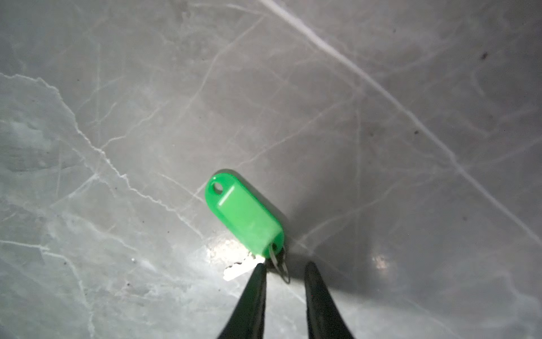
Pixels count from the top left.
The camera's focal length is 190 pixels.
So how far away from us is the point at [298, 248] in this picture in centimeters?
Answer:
roughly 9.6 cm
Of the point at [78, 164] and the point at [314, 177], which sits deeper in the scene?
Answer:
the point at [78, 164]
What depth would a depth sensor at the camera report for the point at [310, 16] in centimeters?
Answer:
roughly 8.0 cm
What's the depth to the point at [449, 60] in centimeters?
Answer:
roughly 7.3 cm
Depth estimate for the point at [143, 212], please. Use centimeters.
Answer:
roughly 11.0 cm
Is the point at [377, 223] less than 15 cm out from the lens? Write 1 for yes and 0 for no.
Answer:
1
